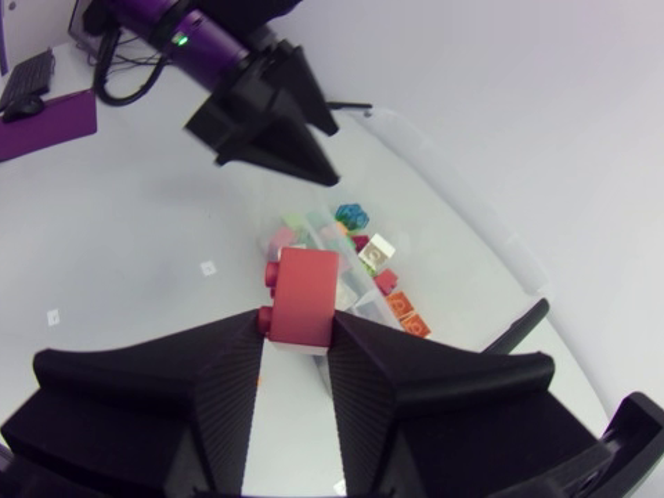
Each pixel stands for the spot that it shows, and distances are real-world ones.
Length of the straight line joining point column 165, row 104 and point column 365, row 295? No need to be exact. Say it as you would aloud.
Sixty-two centimetres.
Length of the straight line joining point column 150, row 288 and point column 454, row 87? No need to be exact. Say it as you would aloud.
Fifty-nine centimetres.
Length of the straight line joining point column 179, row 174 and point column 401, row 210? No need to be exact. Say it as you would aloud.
Thirty-three centimetres.
